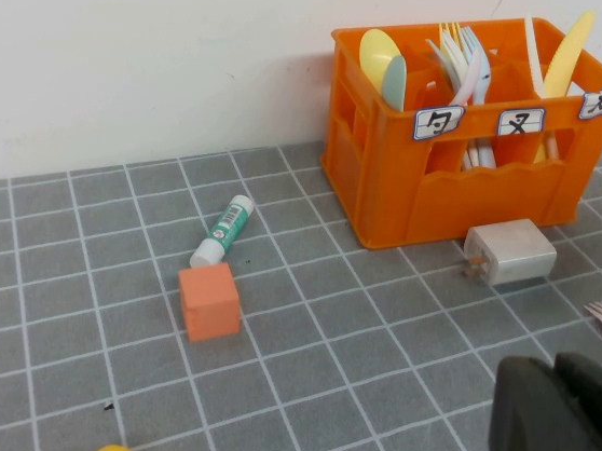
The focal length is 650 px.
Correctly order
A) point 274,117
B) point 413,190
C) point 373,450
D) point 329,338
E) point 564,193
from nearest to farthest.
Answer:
point 373,450 < point 329,338 < point 413,190 < point 564,193 < point 274,117

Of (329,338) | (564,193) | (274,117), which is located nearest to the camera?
(329,338)

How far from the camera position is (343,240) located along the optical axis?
0.557m

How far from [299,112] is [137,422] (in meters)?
0.354

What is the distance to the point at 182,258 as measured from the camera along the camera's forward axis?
52.5 cm

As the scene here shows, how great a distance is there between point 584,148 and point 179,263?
33.7 centimetres

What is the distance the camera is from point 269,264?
0.527 m

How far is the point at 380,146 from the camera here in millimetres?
485

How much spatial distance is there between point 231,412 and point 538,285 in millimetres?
271

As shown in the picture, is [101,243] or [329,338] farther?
[101,243]

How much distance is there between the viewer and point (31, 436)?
1.298 ft

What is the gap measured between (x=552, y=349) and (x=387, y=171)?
0.177 metres

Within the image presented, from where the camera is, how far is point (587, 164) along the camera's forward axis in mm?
547

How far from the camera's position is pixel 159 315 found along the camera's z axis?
47.7 cm

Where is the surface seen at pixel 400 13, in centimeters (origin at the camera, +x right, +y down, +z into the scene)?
(9.3, -19.9, 62.0)

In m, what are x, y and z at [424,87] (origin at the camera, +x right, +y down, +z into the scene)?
(0.099, -0.111, 0.529)

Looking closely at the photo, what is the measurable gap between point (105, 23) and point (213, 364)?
0.960ft

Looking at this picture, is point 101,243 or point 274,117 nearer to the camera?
point 101,243

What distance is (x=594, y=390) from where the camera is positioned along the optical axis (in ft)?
0.317

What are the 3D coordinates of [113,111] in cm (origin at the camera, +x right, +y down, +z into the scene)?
(-16.8, -10.2, 58.7)

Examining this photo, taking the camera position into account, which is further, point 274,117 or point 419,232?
point 274,117

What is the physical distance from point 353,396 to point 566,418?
358 millimetres

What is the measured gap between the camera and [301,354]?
0.459 m
